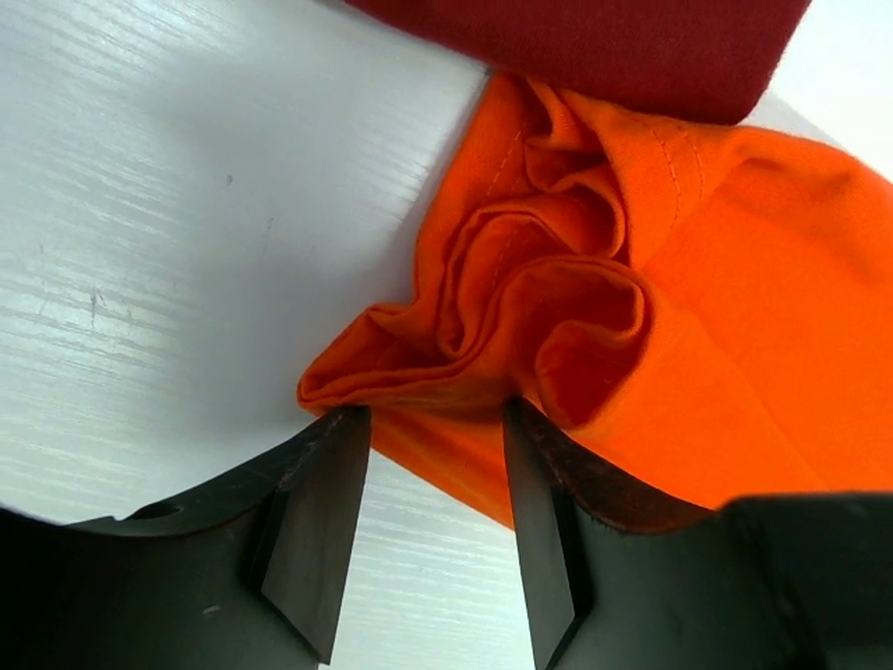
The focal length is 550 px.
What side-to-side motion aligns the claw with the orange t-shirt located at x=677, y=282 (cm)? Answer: Right 7cm
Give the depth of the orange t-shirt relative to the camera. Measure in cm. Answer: 16cm
